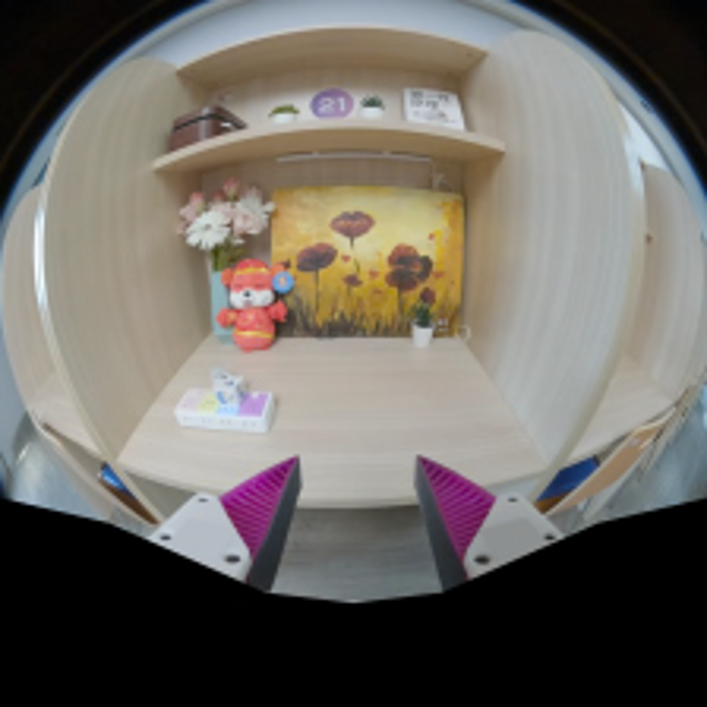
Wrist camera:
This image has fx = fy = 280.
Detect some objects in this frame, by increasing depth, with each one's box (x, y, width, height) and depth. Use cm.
- tissue box: [174, 388, 101, 44], 43.3 cm
- flower bouquet: [177, 177, 98, 164], 55.1 cm
- red plush toy: [218, 259, 69, 95], 64.7 cm
- light blue vase: [211, 271, 23, 70], 65.0 cm
- poppy flower painting: [271, 186, 193, 152], 66.8 cm
- small potted plant: [410, 287, 26, 60], 70.6 cm

